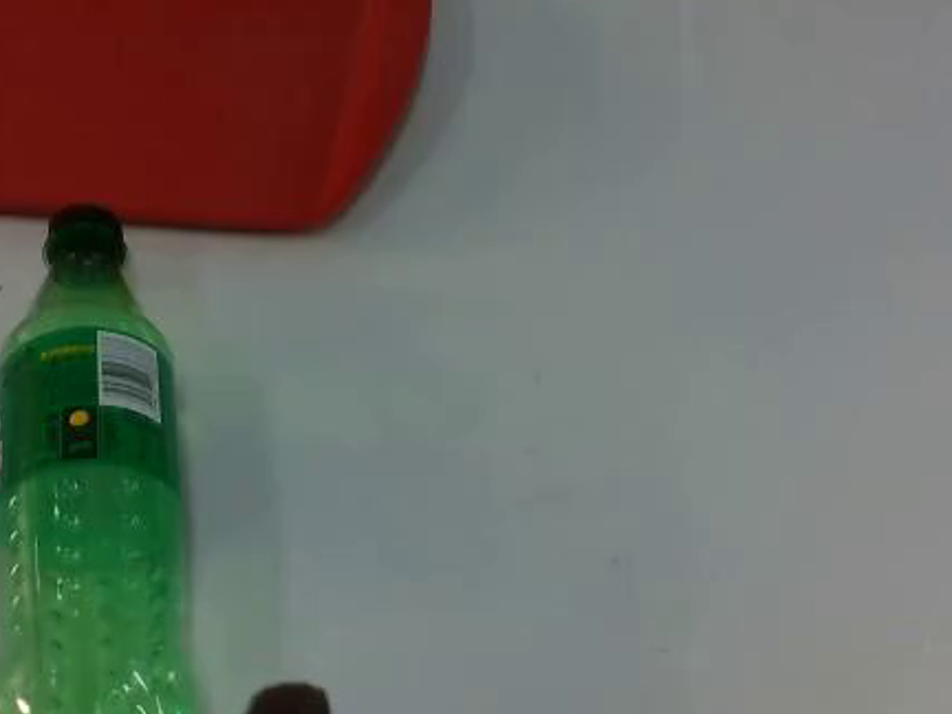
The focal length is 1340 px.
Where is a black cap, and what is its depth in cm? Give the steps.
Position in the image: (87, 232)
Opposite edges: (49, 233), (122, 236)
Size in the image = sqrt((122 - 49)**2 + (236 - 233)**2) = 73 px
True size ~ 2.7 cm
Depth = focal length * true size / size in the image = 1340 * 2.7 / 73 = 49.6 cm
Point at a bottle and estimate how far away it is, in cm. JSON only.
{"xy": [87, 710], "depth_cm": 38.7}
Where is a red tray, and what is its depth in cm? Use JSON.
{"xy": [195, 56], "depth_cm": 65.3}
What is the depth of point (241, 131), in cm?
61.6
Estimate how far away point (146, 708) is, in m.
0.392
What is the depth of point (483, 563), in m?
0.466
